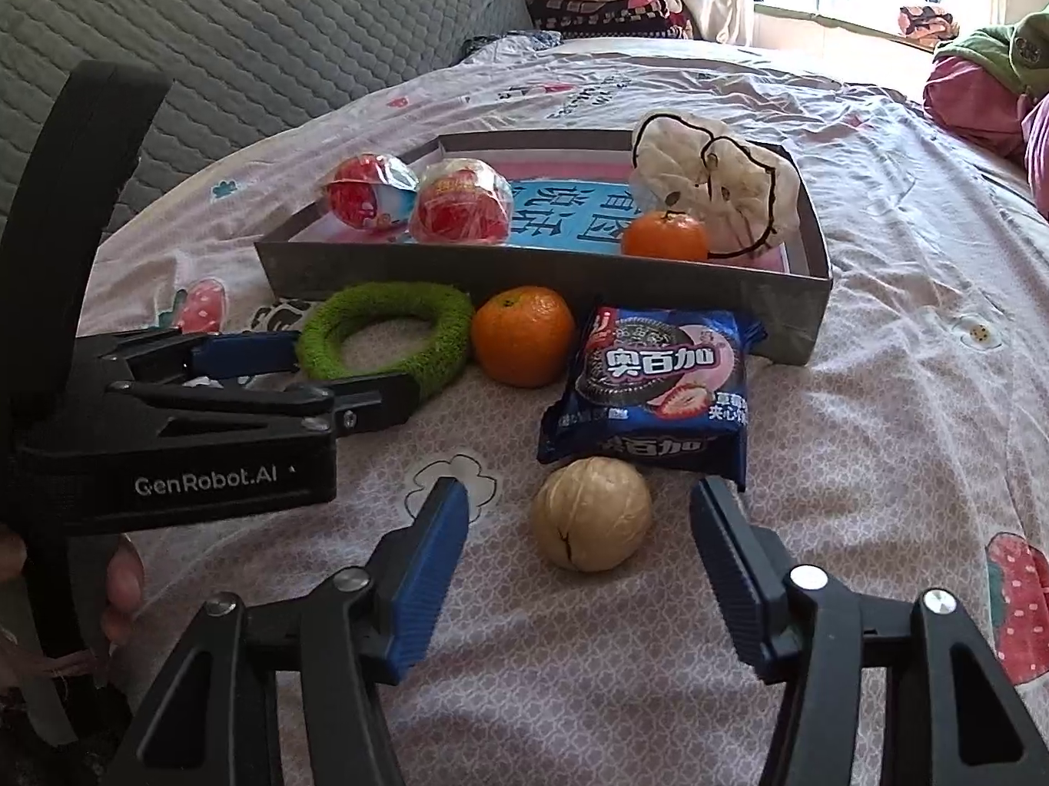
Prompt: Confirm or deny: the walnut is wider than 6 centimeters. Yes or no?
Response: no

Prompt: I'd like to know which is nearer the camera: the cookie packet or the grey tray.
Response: cookie packet

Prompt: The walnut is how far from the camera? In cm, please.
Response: 11.5

